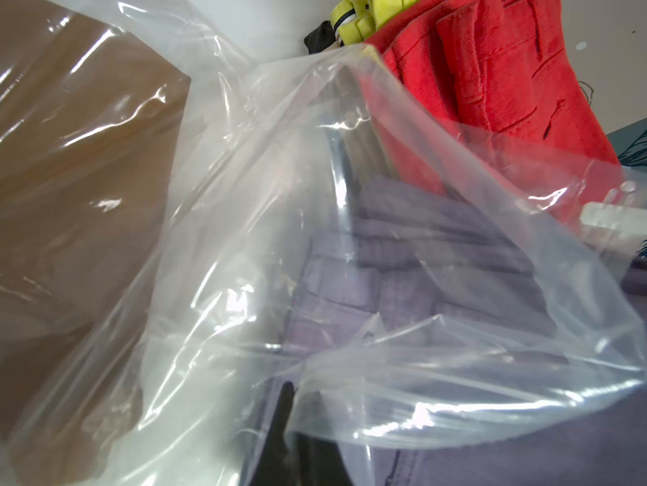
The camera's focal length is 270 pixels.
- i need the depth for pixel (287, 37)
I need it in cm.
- 29.6 centimeters
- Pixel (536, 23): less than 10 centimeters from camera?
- no
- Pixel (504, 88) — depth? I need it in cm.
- 18.4 centimeters
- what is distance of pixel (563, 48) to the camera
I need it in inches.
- 10.9 inches
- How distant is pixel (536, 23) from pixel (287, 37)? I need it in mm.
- 231 millimeters
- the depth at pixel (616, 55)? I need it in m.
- 0.417 meters
